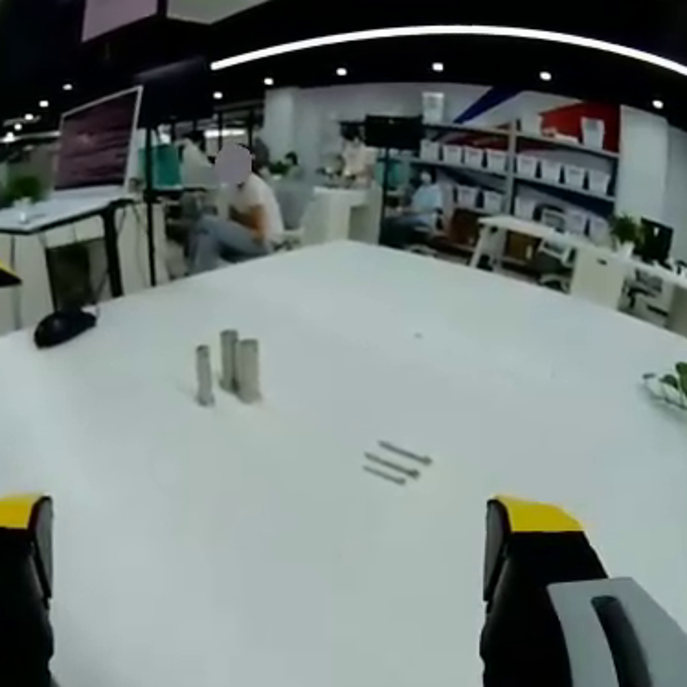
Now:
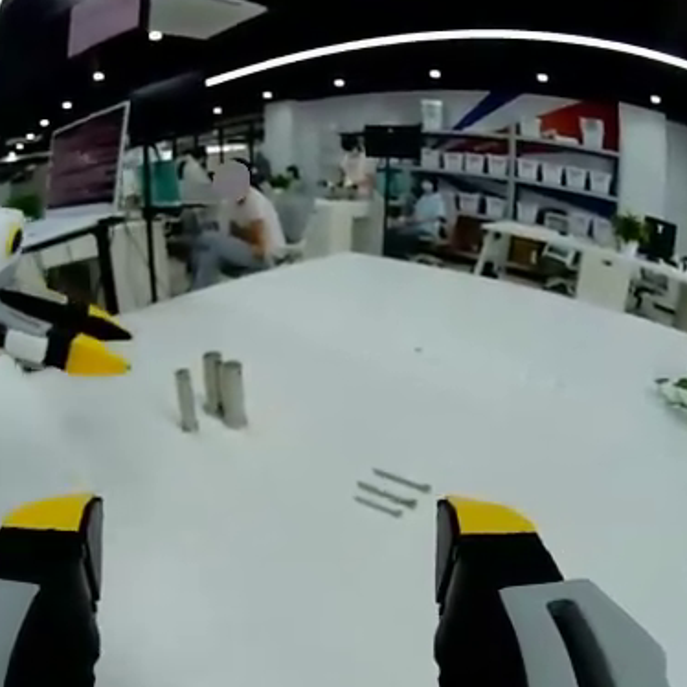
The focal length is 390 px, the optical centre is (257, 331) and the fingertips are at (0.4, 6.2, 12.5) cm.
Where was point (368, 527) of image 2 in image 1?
[376, 495]
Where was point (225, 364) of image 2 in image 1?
[241, 342]
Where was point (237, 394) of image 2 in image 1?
[253, 370]
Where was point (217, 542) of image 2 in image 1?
[237, 506]
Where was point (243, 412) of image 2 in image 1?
[257, 388]
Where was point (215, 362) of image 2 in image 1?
[232, 340]
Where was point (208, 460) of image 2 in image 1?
[223, 432]
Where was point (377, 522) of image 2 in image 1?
[383, 490]
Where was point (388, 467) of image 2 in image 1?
[393, 440]
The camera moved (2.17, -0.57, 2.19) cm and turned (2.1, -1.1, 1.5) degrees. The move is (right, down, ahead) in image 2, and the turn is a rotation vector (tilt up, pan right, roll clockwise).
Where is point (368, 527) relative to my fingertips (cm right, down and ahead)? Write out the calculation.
In image 1: (376, 495)
Lens distortion: large, but it mostly cancels out here
Corrected for the turn = (376, 495) rotated by (-2.1, 1.1, -1.5) degrees = (391, 510)
Shift in x = 391 - 368 = 23 px
Pixels from centre = 391 - 257 = 134 px
Depth = (focal length * move right - pixels from centre * move ahead) / shift = (390 * 2.17 - 134 * 2.19) / 23 = (846.3 - 293.46) / 23 = 552.84 / 23 = 24.0 cm
Right of the camera ≈ 7.8 cm
Down from the camera ≈ 13.7 cm
From the fingertips = (right, down, depth) - fingertips = (7.8, 13.7, 24.0) - (0.4, 6.2, 12.5) = (7.4, 7.5, 11.5) cm
Between the fingers? no
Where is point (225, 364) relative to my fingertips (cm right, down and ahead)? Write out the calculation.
In image 1: (241, 342)
Lens distortion: small
Corrected for the turn = (241, 342) rotated by (-2.1, 1.1, -1.5) degrees = (249, 357)
Shift in x = 249 - 225 = 24 px
Pixels from centre = 249 - 257 = -8 px
Depth = (focal length * move right - pixels from centre * move ahead) / shift = (390 * 2.17 - (-8) * 2.19) / 24 = (846.3 - (-17.52)) / 24 = 863.82 / 24 = 36.0 cm
Right of the camera = (x - centre x) * depth / focal length = (225 - 257) * 36.0 / 390 = -3.0 cm
Down from the camera = (y - centre y) * depth / focal length = (364 - 331) * 36.0 / 390 = 3.0 cm
From the fingertips = (right, down, depth) - fingertips = (-3.0, 3.0, 36.0) - (0.4, 6.2, 12.5) = (-3.4, -3.2, 23.5) cm
Between the fingers? no
